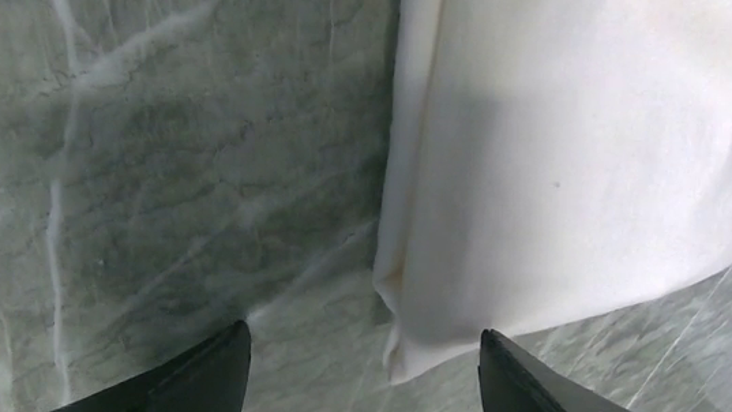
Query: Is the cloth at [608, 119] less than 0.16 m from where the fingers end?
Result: Yes
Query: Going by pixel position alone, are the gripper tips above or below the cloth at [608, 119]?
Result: Below
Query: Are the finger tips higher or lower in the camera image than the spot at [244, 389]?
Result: Higher
